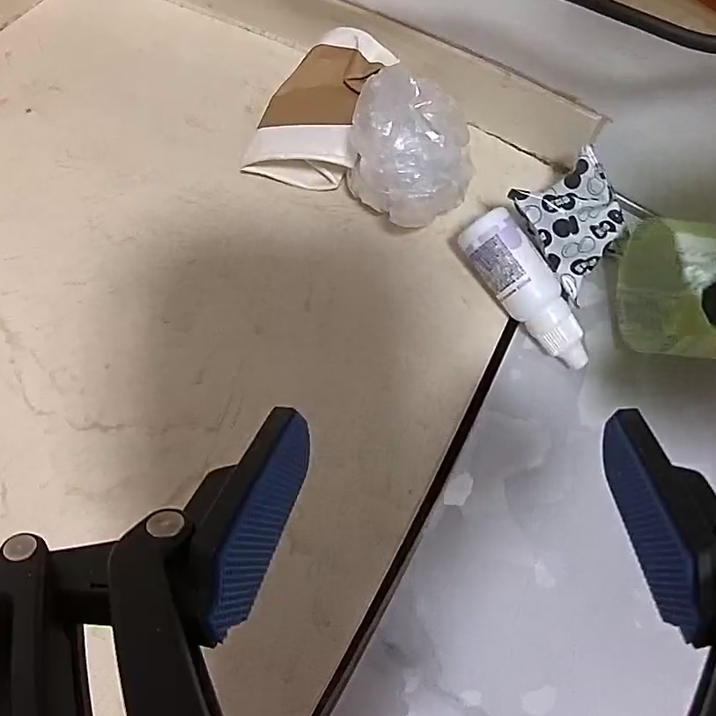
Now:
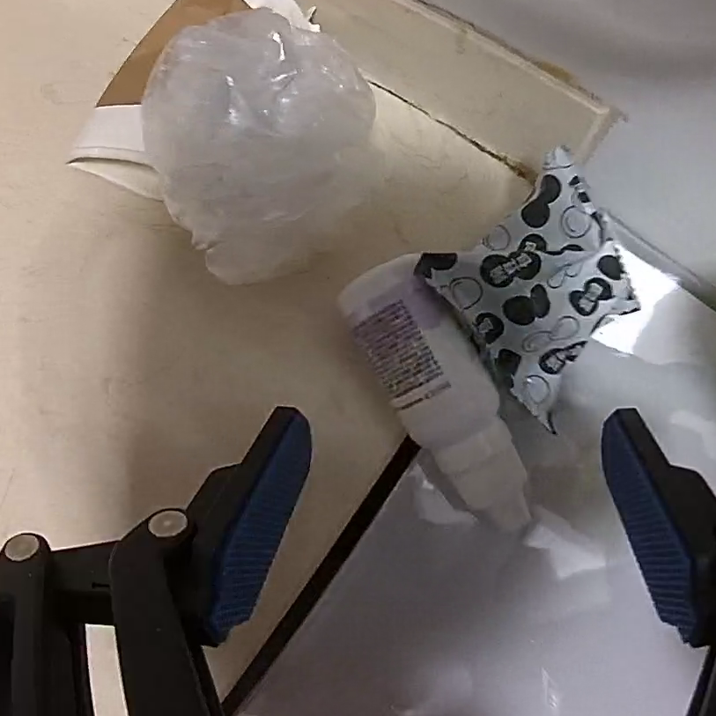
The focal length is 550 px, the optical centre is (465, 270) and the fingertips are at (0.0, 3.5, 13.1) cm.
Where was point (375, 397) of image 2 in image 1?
[488, 294]
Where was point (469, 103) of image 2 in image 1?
[510, 117]
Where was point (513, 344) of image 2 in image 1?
[557, 250]
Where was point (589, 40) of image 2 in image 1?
[587, 77]
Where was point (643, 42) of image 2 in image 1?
[620, 76]
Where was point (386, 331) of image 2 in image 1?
[490, 253]
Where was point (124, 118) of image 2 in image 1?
[292, 134]
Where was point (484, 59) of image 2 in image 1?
[521, 90]
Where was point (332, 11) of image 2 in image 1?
[412, 61]
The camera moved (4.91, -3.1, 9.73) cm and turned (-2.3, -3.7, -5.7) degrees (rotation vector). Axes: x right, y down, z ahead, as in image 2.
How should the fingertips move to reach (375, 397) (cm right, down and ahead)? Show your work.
Same point in image 1: (488, 294)
Lens distortion: small
Without the rotation = (488, 294) rotated by (2.3, 3.7, 5.7) degrees = (522, 276)
Shift in x = 522 - 375 = 147 px
Pixels from centre = 522 - 465 = 57 px
Depth = (focal length × move right - pixels from centre × move ahead) / shift = (550 × 4.91 - 57 × 9.73) / 147 = (2700.5 - 554.61) / 147 = 2145.89 / 147 = 14.6 cm
Right of the camera = (x - centre x) × depth / focal length = (375 - 465) × 14.6 / 550 = -2.4 cm
Down from the camera = (y - centre y) × depth / focal length = (397 - 270) × 14.6 / 550 = 3.4 cm
From the fingertips = (right, down, depth) - fingertips = (-2.4, 3.4, 14.6) - (0.0, 3.5, 13.1) = (-2.4, -0.1, 1.5) cm
If I closed now, would that point be between the fingertips? no
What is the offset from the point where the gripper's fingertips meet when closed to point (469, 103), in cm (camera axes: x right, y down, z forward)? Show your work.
Same point in image 1: (510, 117)
Lens distortion: small
Without the rotation = (510, 117) rotated by (2.3, 3.7, 5.7) degrees = (563, 99)
Shift in x = 563 - 469 = 94 px
Pixels from centre = 563 - 465 = 98 px
Depth = (focal length × move right - pixels from centre × move ahead) / shift = (550 × 4.91 - 98 × 9.73) / 94 = (2700.5 - 953.54) / 94 = 1746.96 / 94 = 18.6 cm
Right of the camera ≈ 0.2 cm
Down from the camera ≈ -5.8 cm
From the fingertips = (right, down, depth) - fingertips = (0.2, -5.8, 18.6) - (0.0, 3.5, 13.1) = (0.2, -9.3, 5.5) cm
If I closed now, would that point be between the fingertips? no
